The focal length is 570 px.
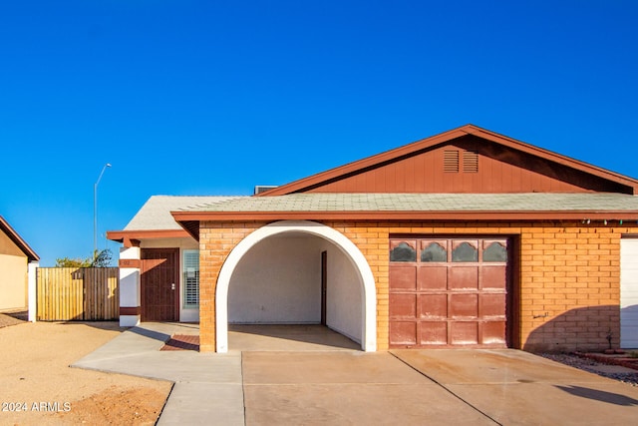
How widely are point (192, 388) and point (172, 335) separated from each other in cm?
628

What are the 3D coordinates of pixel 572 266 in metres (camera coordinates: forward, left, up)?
(12.10, -5.37, -1.14)

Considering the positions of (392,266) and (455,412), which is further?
(392,266)

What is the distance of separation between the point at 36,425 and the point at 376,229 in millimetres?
7264

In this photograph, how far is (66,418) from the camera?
23.0 feet

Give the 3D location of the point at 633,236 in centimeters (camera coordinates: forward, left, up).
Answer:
(1242, -683, -52)

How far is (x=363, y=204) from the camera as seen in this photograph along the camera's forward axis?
1244 centimetres

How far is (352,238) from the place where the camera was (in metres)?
11.9

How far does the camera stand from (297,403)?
7.73 metres

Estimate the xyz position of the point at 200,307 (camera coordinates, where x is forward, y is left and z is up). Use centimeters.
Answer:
(1162, 240, -192)

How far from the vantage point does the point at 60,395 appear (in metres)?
8.16

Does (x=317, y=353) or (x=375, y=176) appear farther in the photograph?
(x=375, y=176)

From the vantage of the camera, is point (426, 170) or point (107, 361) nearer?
point (107, 361)

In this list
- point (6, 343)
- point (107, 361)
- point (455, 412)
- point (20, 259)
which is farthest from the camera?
point (20, 259)

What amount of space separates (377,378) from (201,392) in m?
2.84

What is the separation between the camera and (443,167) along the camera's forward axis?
13.9 m

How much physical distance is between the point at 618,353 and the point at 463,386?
16.2 feet

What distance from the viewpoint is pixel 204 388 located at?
845 cm

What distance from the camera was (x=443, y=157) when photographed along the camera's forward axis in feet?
45.3

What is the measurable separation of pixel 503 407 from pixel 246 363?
481 centimetres

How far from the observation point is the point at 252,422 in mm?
6828

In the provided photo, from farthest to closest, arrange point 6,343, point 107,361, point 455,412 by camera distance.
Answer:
point 6,343 → point 107,361 → point 455,412

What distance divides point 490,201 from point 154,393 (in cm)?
827
